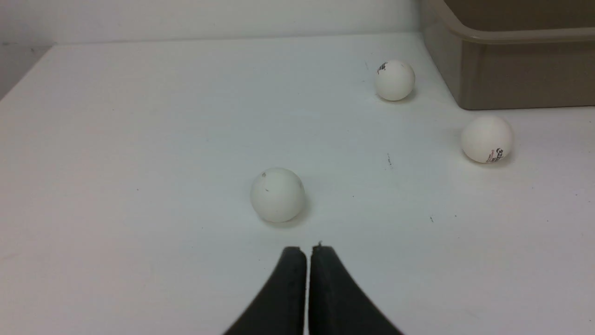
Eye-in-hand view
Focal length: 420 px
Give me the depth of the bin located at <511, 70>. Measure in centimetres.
35.9

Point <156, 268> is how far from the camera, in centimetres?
28.3

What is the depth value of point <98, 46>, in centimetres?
53.4

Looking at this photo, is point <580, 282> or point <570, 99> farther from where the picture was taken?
point <570, 99>

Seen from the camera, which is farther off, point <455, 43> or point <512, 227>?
point <455, 43>

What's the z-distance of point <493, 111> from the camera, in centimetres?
41.0

